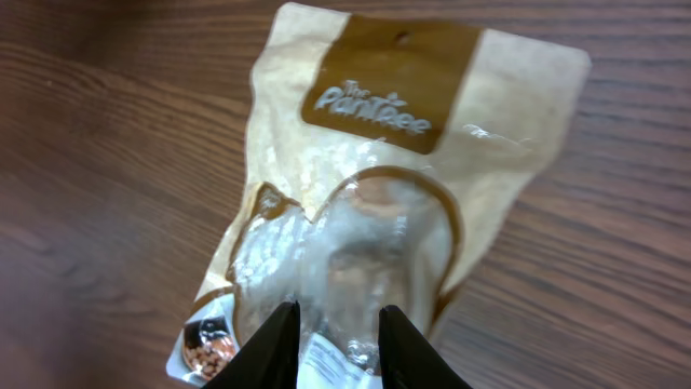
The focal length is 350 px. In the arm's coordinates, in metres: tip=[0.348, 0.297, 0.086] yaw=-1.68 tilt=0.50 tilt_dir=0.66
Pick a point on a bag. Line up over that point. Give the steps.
Bag: pixel (411, 113)
Where the gripper would land: (399, 257)
Offset right in the picture ≈ 0.005 m
Offset up in the picture ≈ 0.065 m
Picture right, in the arm's axes = (cos(yaw), sin(yaw)) = (cos(-1.68), sin(-1.68)) = (-0.109, -0.994)
Picture up, in the arm's axes = (-sin(yaw), cos(yaw)) = (0.994, -0.109)
Move = offset right × picture right + offset up × picture up = 0.005 × (-0.109, -0.994) + 0.065 × (0.994, -0.109) = (0.064, -0.012) m
Target = tip + move = (0.348, 0.297) + (0.064, -0.012) = (0.412, 0.285) m
Distance to move = √(0.064² + (-0.012)²) = 0.065 m
Lined up before the move (within 0.02 m)? 0.065 ≥ 0.02, so no
